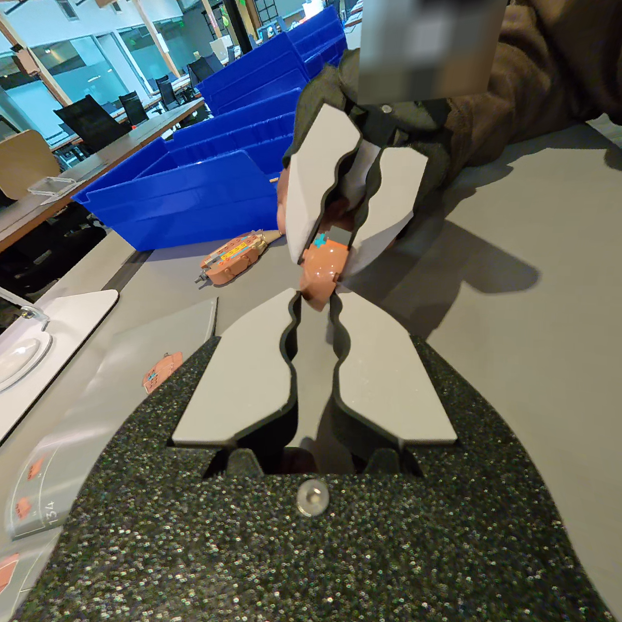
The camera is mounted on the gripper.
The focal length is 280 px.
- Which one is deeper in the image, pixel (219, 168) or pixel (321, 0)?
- pixel (321, 0)
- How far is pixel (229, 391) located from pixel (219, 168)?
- 0.279 meters
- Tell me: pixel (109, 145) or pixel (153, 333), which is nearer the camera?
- pixel (153, 333)
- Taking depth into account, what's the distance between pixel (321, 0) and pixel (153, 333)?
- 6.362 meters
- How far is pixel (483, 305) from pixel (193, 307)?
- 0.269 meters
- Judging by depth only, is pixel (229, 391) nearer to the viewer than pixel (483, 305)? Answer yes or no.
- yes
